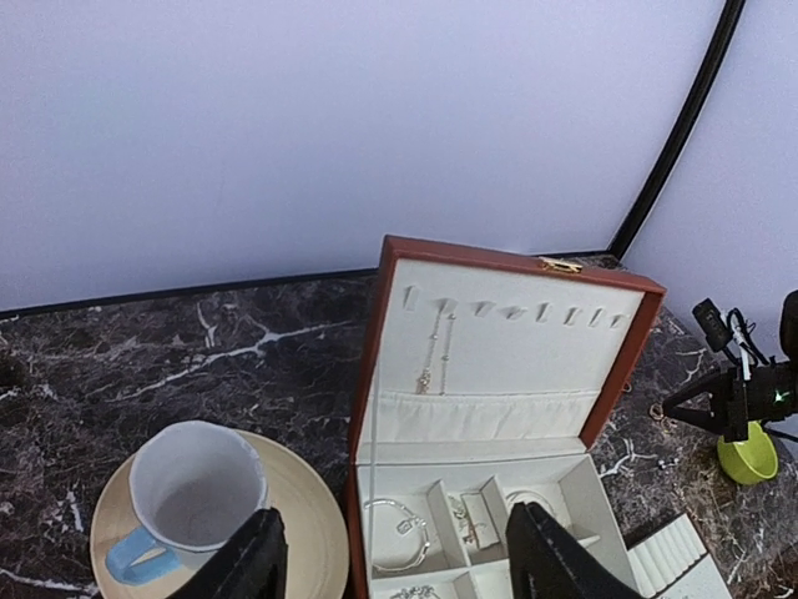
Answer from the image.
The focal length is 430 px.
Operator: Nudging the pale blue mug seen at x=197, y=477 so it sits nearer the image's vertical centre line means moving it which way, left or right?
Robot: right
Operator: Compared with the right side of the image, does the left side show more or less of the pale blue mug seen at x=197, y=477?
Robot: more
